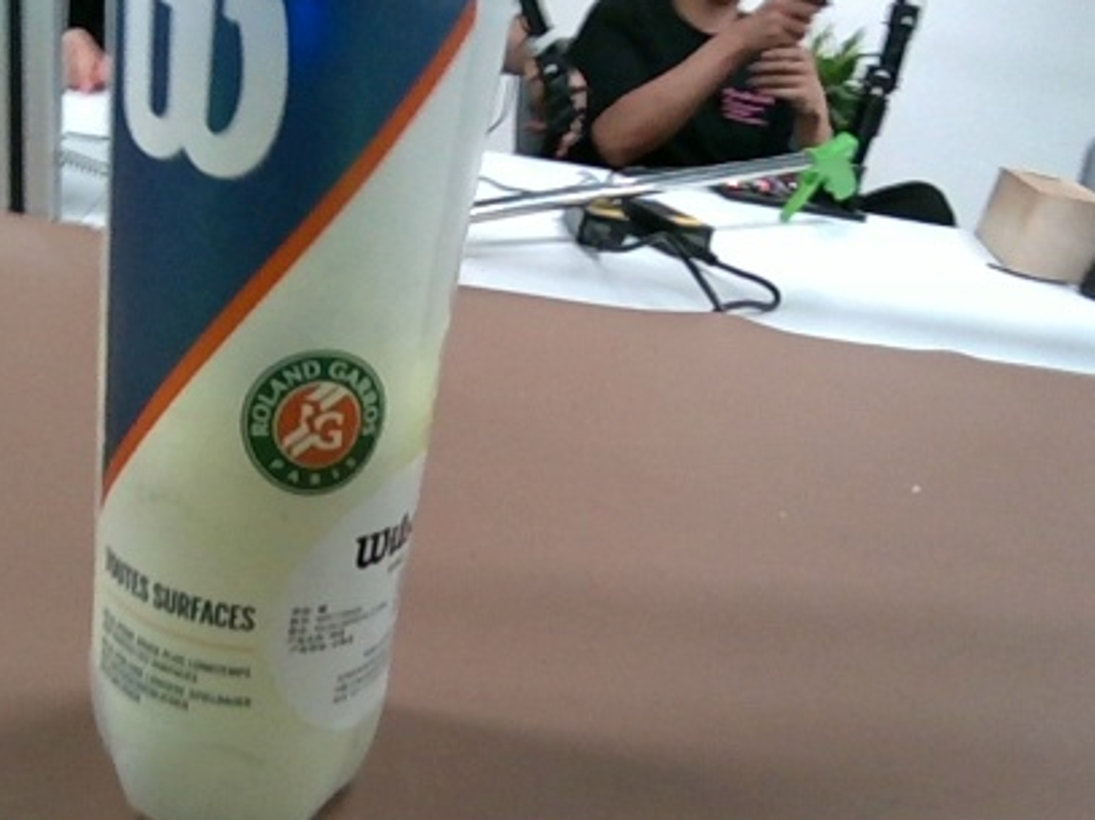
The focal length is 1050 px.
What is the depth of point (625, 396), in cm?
58.7
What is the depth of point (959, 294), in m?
1.03
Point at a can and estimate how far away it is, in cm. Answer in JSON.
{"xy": [313, 14], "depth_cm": 16.5}
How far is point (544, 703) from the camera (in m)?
0.33
